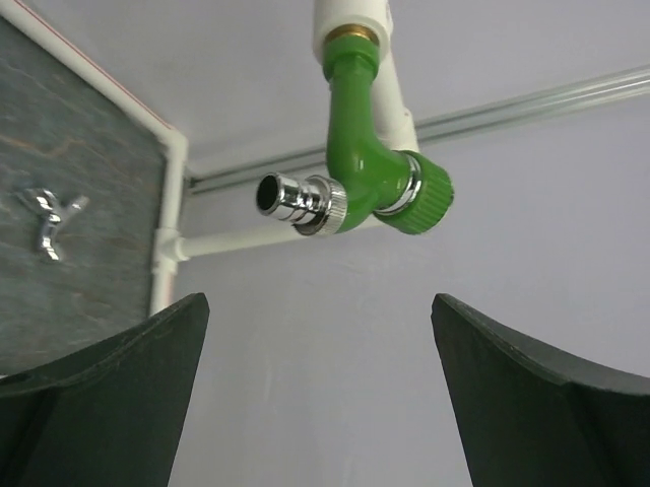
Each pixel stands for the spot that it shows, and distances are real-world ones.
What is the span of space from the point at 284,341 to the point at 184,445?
0.181 meters

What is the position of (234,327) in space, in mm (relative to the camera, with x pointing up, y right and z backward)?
(-118, -127, -566)

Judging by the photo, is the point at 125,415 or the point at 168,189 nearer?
the point at 125,415

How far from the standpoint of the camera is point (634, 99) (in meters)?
0.525

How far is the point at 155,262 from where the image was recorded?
0.556 m

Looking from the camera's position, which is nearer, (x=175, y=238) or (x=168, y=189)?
(x=175, y=238)

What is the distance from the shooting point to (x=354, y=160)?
15.8 centimetres

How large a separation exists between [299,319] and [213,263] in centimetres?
18.9

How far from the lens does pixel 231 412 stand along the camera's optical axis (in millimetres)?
504

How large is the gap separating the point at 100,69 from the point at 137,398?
547 mm

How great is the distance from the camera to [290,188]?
0.450 feet

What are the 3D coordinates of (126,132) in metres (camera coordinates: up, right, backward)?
(0.160, -0.281, -0.561)

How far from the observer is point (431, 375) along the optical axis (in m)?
0.446

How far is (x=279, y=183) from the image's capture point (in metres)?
0.135

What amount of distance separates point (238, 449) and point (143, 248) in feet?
0.977

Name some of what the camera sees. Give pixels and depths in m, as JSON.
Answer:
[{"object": "small silvery faucet", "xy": [49, 218], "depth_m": 0.417}]

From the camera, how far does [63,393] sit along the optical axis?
0.067m

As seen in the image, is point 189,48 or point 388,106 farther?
point 189,48
